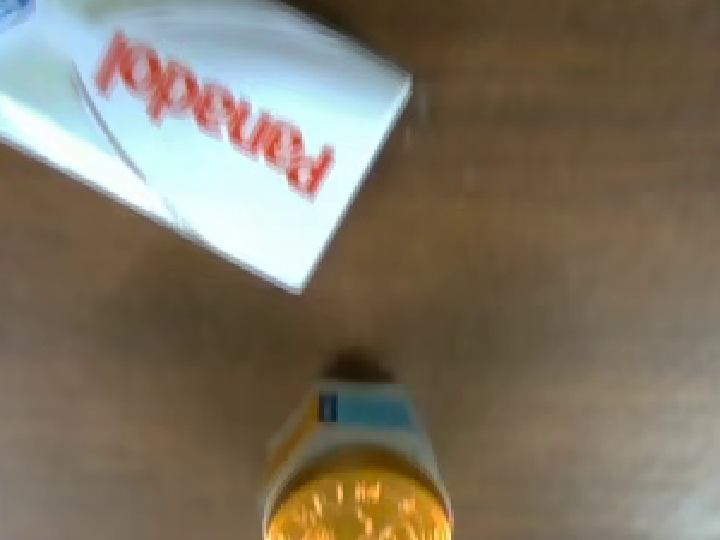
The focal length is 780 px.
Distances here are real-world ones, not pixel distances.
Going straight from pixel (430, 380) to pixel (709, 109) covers 10.1 centimeters.
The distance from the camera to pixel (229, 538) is 21.6 centimeters.
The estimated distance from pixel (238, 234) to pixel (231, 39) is 3.9 centimeters.
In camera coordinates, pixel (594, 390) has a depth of 20.9 centimeters.
